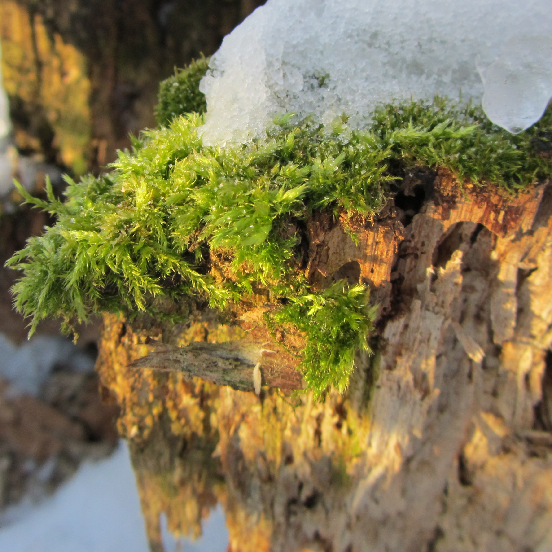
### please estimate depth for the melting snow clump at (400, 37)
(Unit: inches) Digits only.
5.4

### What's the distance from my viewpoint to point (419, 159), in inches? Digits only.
4.9

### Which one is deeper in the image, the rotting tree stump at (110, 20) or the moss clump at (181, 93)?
rotting tree stump

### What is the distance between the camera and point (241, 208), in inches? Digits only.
4.6

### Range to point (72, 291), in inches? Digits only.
4.9

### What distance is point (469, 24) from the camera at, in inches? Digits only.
5.5

